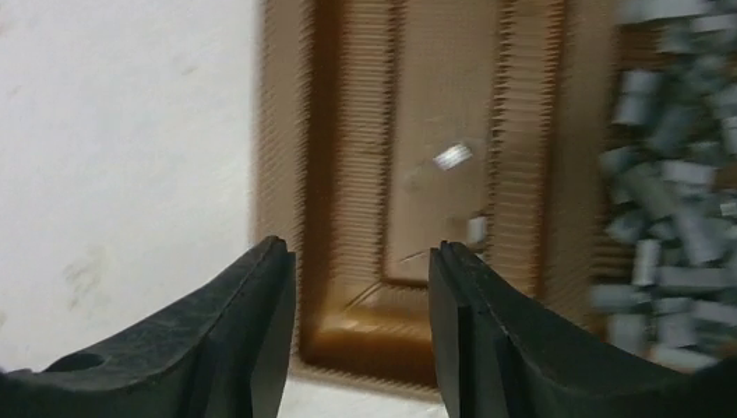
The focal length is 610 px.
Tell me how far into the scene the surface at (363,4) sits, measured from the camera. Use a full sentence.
The camera sees the surface at (363,4) at a depth of 10.2 inches.
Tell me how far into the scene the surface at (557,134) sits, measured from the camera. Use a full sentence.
The camera sees the surface at (557,134) at a depth of 8.7 inches.
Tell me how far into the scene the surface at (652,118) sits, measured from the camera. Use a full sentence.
The camera sees the surface at (652,118) at a depth of 9.5 inches.
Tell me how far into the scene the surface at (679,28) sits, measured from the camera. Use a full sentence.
The camera sees the surface at (679,28) at a depth of 9.2 inches.
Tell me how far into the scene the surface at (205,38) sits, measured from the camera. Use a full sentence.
The camera sees the surface at (205,38) at a depth of 11.3 inches.
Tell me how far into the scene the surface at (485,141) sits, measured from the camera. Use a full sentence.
The camera sees the surface at (485,141) at a depth of 10.4 inches.
